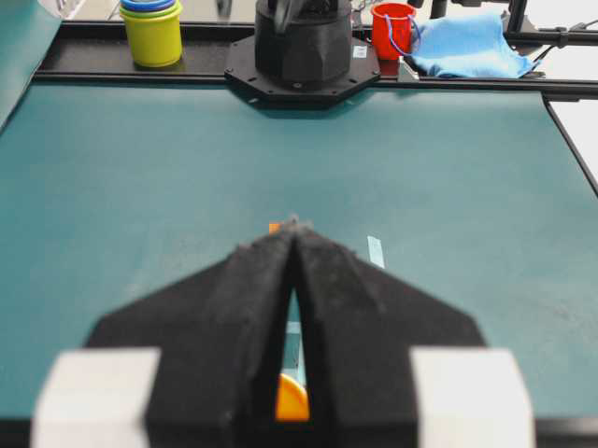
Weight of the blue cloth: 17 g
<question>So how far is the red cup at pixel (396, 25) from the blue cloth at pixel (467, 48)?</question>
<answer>11.3 cm</answer>
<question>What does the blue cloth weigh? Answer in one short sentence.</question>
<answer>The blue cloth weighs 17 g.</answer>
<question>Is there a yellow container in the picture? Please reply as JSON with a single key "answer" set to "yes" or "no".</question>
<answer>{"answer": "yes"}</answer>
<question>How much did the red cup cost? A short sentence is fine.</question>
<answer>I can't tell the red cup's price from the photo.</answer>
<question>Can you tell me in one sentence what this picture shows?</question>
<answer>A dark gripper reaches over a teal tabletop with a few small orange and pale items on it, while a black base, a yellow container, a red cup and a blue cloth sit along the far edge.</answer>
